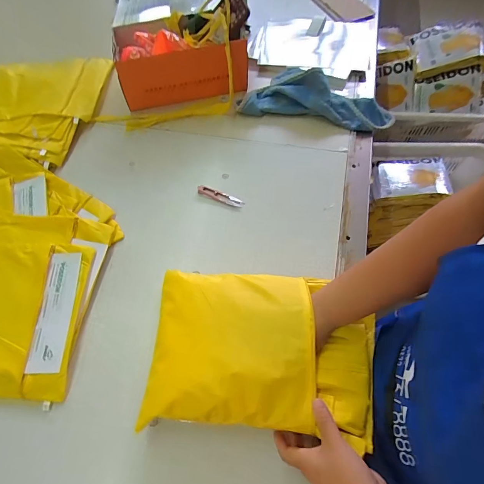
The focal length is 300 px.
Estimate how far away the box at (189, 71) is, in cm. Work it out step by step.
Opposite edges: (120, 87), (248, 64)
Actual size ≈ 31.9 cm
Apparent size = √((248 - 120)² + (87 - 64)²) = 130 px
Depth = focal length · actual size / apparent size = 300 · 31.9 / 130 = 73.6 cm
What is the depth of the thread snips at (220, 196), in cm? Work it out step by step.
Opposite edges: (197, 188), (243, 206)
Actual size ≈ 10.0 cm
Apparent size = √((243 - 197)² + (206 - 188)²) = 49 px
Depth = focal length · actual size / apparent size = 300 · 10.0 / 49 = 61.2 cm
